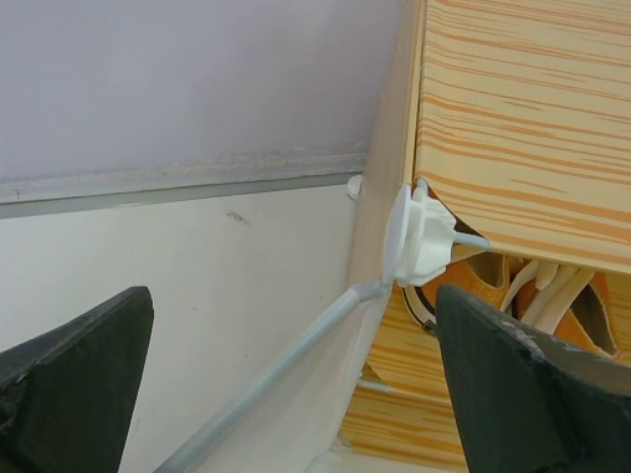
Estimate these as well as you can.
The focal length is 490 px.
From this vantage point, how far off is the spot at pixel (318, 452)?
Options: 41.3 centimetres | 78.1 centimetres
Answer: 41.3 centimetres
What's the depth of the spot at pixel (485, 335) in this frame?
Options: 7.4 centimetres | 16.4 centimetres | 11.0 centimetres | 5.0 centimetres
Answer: 11.0 centimetres
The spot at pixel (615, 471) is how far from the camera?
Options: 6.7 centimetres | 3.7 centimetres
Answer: 6.7 centimetres
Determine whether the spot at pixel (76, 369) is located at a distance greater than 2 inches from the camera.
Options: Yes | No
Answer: Yes
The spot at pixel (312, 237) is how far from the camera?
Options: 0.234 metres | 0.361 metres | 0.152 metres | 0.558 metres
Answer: 0.558 metres
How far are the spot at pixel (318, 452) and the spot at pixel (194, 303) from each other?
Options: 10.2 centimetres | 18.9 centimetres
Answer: 18.9 centimetres
